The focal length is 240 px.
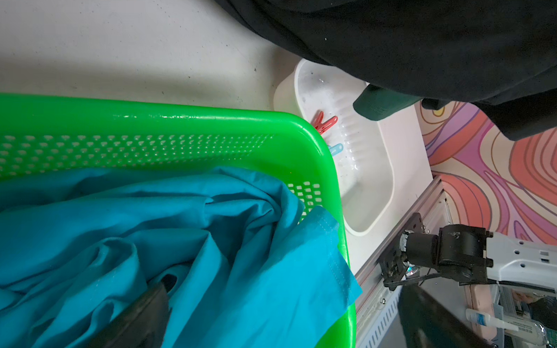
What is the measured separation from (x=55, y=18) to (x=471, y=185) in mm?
871

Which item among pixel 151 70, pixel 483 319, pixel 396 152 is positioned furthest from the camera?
pixel 483 319

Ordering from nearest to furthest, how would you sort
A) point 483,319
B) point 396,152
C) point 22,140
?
point 22,140 → point 396,152 → point 483,319

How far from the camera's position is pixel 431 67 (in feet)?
0.67

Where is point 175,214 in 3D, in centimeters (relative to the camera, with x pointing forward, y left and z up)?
(18.5, 8.0, -2.9)

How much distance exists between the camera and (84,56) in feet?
0.69

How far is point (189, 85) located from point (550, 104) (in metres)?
0.35

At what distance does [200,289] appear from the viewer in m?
0.16

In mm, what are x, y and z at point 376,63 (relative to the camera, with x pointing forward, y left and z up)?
(224, -95, 101)

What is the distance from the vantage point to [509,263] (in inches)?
14.40

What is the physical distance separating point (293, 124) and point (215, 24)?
6.98 inches

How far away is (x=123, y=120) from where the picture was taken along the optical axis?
14.2 centimetres

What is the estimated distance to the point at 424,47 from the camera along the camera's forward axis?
0.20 metres

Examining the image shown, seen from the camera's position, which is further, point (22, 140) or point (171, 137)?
point (171, 137)

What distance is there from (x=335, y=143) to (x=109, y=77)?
0.33 metres

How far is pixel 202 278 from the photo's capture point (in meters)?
0.16

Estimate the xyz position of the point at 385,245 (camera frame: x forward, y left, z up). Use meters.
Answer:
(0.483, -0.219, -0.136)

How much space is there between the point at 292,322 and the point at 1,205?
0.22 meters

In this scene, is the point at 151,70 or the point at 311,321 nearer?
the point at 311,321

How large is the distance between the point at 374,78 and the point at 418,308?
20.6 centimetres

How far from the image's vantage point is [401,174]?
21.75 inches

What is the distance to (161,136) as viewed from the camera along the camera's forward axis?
16.6 centimetres

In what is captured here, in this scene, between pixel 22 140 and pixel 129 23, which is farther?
pixel 129 23
